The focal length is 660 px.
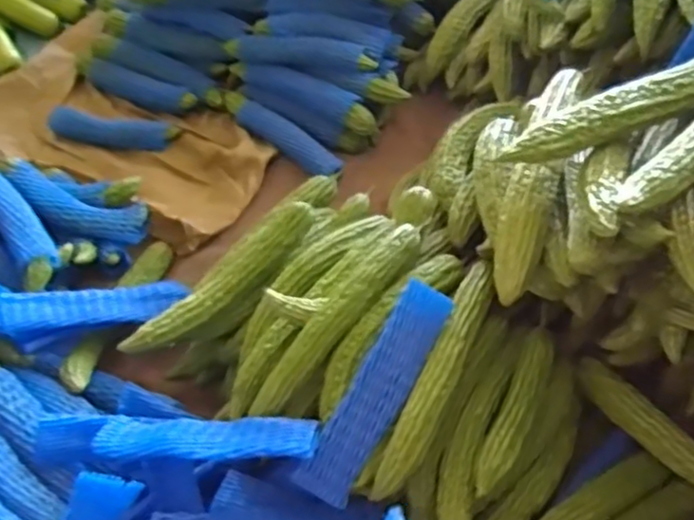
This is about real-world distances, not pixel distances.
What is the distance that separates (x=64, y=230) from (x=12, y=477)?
381 mm

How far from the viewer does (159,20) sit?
3.952 ft

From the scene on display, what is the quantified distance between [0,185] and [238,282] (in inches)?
17.13

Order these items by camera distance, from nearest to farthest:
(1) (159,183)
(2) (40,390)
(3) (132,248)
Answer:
1. (2) (40,390)
2. (3) (132,248)
3. (1) (159,183)

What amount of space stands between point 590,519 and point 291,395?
332 millimetres

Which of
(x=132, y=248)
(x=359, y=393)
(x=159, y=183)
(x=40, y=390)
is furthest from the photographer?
(x=159, y=183)

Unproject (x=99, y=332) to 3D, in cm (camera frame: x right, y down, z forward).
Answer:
(-32.7, 9.5, 88.0)

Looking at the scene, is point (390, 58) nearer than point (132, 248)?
No

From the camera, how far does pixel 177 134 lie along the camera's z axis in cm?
121.4

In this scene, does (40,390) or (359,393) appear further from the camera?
(40,390)

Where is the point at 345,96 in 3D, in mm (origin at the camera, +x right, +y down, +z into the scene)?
(-3, -288, 1151)

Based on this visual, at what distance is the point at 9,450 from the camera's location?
2.401ft

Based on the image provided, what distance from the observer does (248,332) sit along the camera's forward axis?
0.797m

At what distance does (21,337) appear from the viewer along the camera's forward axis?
0.813 meters

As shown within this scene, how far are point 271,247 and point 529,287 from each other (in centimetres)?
32.2

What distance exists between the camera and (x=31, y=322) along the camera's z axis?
814 mm

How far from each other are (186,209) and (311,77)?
1.037ft

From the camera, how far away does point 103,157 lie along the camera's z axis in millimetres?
1225

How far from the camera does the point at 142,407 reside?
77.8 cm

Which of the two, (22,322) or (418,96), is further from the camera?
(418,96)

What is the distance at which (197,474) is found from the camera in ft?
2.383

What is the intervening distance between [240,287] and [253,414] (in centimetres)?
16.8

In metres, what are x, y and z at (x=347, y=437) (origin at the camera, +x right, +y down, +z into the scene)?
(0.000, 0.177, 0.666)
